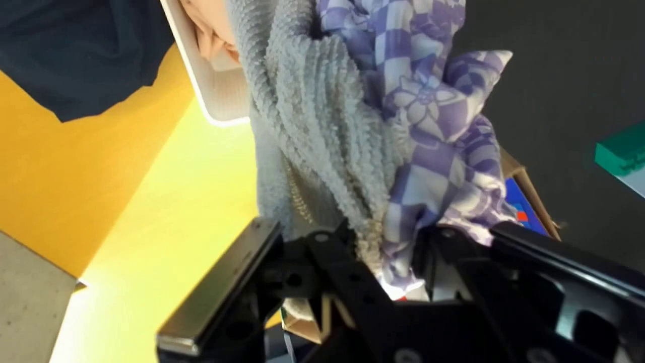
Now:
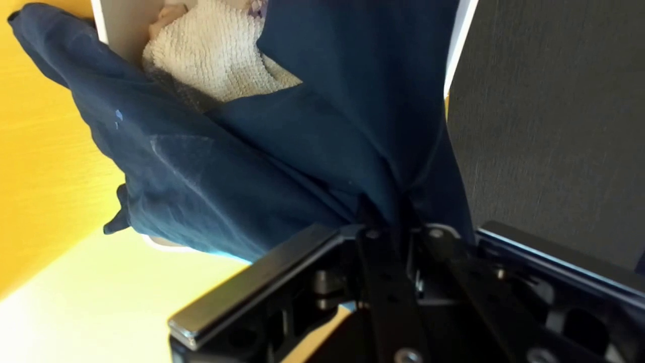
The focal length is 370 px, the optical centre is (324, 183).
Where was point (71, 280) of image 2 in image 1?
[150, 221]
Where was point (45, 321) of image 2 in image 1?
[138, 268]
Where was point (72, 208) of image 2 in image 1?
[134, 146]
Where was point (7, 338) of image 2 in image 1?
[112, 292]
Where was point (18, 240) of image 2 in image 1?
[98, 189]
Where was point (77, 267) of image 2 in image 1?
[152, 207]
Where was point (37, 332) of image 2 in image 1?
[134, 281]
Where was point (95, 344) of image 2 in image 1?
[185, 280]
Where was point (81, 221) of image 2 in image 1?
[145, 157]
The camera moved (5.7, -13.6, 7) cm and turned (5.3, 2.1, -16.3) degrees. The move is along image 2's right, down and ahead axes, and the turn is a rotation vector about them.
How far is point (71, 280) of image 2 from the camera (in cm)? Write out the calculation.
Same point in image 1: (150, 221)
Lens distortion: small
With the camera's turn undone = (150, 221) rotated by (-5.3, -2.1, 16.3) degrees = (123, 203)
Parallax in y = 203 - 280 = -77 px
Pixels from centre = 203 - 183 = 20 px
Depth = (focal length * move down - pixels from centre * move ahead) / parallax = (370 * (-13.6) - 20 * 7) / (-77) = (-5032 - 140) / (-77) = -5172 / (-77) = 67.2 cm
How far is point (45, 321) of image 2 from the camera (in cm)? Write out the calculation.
Same point in image 1: (138, 268)
Lens distortion: small
With the camera's turn undone = (138, 268) rotated by (-5.3, -2.1, 16.3) degrees = (95, 246)
Parallax in y = 246 - 321 = -75 px
Pixels from centre = 246 - 183 = 63 px
Depth = (focal length * move down - pixels from centre * move ahead) / parallax = (370 * (-13.6) - 63 * 7) / (-75) = (-5032 - 441) / (-75) = -5473 / (-75) = 73.0 cm
